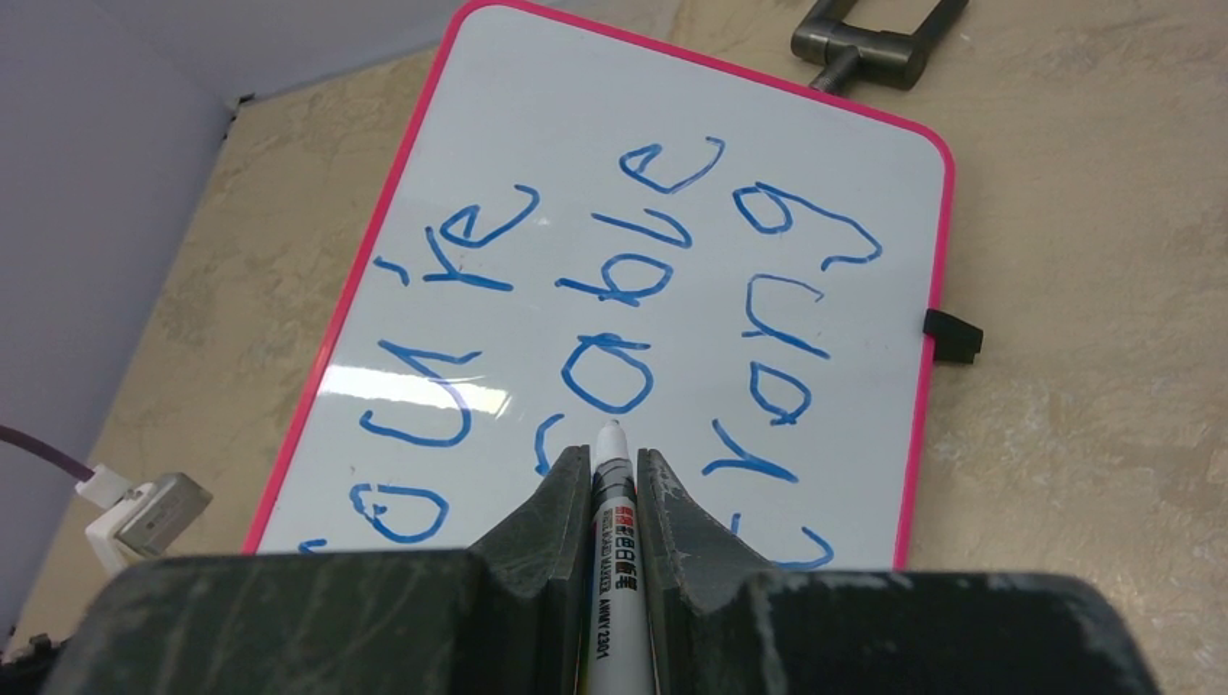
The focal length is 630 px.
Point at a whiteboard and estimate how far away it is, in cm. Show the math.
Pixel: (650, 254)
Edges: (352, 272), (928, 342)
Size in the image = sqrt((928 - 352)^2 + (342 - 272)^2) = 580 px
Physical size ≈ 27.9 cm
Depth = focal length * physical size / size in the image = 630 * 27.9 / 580 = 30.3 cm
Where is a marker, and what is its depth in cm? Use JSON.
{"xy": [616, 666], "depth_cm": 8.2}
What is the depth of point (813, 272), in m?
0.314
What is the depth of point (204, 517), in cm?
53.8
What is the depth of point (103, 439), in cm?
65.0
